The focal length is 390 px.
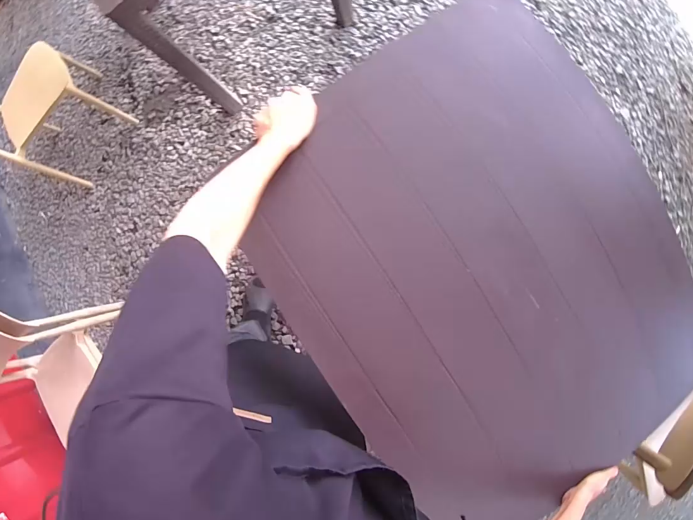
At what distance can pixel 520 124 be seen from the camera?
498 mm

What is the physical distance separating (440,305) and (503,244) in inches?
4.79

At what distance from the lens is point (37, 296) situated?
1400mm

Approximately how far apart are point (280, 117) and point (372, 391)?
40.8 cm

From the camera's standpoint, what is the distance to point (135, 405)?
0.15 metres

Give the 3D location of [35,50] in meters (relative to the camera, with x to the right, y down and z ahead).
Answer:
(-1.140, -0.789, 0.945)

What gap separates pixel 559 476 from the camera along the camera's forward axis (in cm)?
51.7

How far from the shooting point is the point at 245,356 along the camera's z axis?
0.72m

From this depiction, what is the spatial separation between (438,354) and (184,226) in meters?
0.38

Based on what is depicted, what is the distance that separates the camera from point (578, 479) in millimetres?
524

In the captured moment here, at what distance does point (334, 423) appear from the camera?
2.313 ft

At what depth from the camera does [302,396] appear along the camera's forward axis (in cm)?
71.1

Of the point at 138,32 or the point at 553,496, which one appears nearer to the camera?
the point at 553,496

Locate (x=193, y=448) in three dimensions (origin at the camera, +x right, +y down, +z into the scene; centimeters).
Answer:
(-6.6, 8.7, 15.2)

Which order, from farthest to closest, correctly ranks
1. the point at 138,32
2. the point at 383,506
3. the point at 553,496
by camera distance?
1. the point at 138,32
2. the point at 553,496
3. the point at 383,506

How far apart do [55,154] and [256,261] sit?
165.0 cm

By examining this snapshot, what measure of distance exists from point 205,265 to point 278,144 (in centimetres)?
22.5

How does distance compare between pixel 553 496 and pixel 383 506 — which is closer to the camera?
pixel 383 506

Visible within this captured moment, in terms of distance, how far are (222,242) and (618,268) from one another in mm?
579

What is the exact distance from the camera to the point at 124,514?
0.357ft

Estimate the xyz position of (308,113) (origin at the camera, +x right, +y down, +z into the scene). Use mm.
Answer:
(-51, -206, 522)

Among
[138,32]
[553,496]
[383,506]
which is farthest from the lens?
[138,32]
